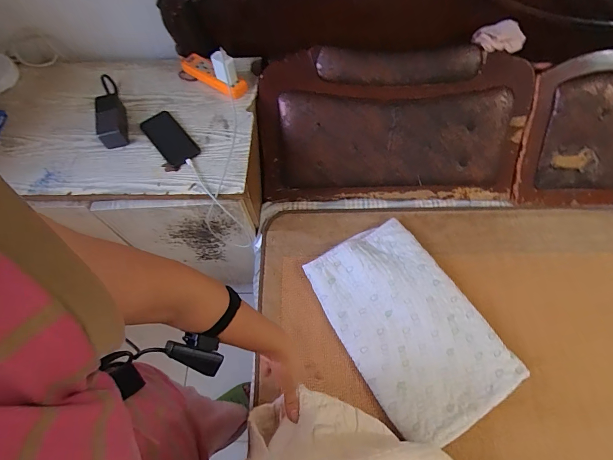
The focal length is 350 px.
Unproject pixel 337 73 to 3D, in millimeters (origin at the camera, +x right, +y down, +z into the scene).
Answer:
(79, -404, 909)

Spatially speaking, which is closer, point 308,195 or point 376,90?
point 376,90

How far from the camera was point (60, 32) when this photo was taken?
1010mm

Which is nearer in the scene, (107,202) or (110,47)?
(107,202)

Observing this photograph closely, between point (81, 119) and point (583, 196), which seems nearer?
point (81, 119)

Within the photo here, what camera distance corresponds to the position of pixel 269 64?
902 millimetres

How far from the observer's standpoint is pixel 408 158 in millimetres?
973

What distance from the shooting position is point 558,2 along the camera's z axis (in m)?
0.87

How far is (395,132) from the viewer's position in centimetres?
94.1

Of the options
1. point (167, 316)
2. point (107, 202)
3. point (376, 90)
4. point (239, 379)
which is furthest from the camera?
point (239, 379)

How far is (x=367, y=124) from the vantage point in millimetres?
937

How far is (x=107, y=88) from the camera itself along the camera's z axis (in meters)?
0.90

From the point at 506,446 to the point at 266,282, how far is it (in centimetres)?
65.5

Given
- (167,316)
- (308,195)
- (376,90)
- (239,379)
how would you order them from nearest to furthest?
(167,316) < (376,90) < (308,195) < (239,379)

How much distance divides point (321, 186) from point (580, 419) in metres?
0.85

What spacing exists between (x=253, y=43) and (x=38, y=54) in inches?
24.69

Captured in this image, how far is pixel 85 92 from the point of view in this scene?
911mm

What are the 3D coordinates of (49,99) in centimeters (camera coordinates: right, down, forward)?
(-66.5, -33.7, 91.6)

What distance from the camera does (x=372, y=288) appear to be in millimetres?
870

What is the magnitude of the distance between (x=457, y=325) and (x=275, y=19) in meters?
0.93

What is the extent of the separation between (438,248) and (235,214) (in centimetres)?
54.4

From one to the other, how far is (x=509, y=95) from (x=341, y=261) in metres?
0.61

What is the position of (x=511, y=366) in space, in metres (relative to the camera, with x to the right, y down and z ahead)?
(0.466, 0.311, 0.804)
